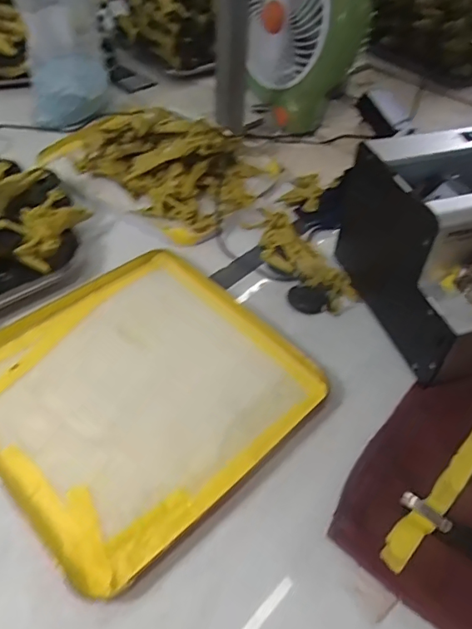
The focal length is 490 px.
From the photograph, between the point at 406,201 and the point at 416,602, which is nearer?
the point at 416,602

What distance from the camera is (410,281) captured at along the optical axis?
1.338 feet

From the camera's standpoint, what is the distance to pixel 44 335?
45.3cm

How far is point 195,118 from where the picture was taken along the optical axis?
0.67m

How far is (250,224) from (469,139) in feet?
0.79

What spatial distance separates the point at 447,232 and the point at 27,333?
0.37m

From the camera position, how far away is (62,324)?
18.23 inches

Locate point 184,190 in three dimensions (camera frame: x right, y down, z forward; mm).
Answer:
(-60, -145, 572)

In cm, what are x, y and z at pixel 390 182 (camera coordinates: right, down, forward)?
(12.8, -11.0, 40.5)

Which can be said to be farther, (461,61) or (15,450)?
(461,61)

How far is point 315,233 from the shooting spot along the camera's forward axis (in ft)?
1.89

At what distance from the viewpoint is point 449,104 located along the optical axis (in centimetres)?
84.2

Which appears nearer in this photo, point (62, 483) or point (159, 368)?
point (62, 483)

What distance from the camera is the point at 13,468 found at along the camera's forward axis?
0.37 m

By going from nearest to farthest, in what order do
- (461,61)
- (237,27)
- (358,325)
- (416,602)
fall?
1. (416,602)
2. (358,325)
3. (237,27)
4. (461,61)

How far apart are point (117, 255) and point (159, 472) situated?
24.7 cm

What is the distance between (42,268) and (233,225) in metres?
0.21

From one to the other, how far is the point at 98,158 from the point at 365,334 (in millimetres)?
372

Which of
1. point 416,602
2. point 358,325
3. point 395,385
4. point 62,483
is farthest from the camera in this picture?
point 358,325

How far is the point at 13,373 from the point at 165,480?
0.17m

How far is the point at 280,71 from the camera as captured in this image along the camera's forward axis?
69.1cm

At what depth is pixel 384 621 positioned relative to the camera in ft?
1.05

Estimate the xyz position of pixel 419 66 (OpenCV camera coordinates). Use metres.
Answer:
(0.328, -0.446, 0.860)
